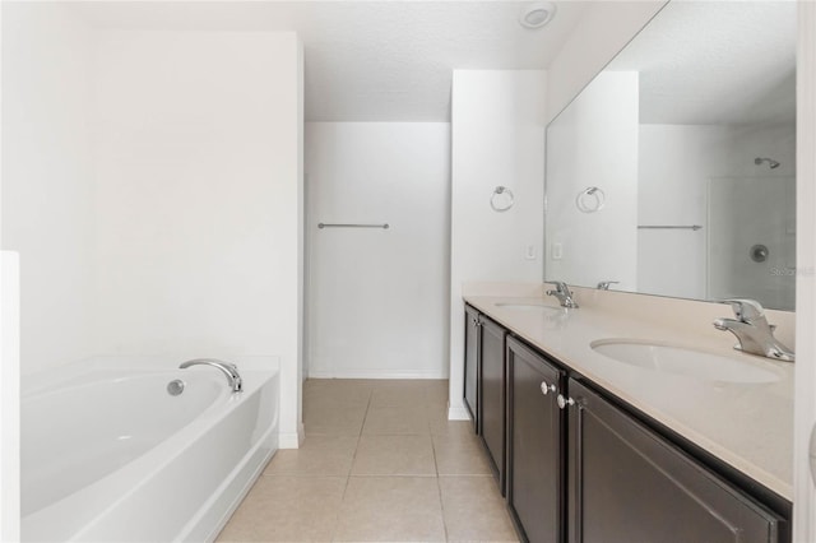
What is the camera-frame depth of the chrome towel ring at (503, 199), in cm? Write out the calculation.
Edge pixels: (502, 185), (502, 212)
Physical span across the line of sight ≈ 18.5 cm
Apparent span = 212 - 185 = 27 px
Focal length ≈ 350 px
Distance from the camera = focal length × physical span / apparent span = 350 × 18.5 / 27 = 239.8 cm
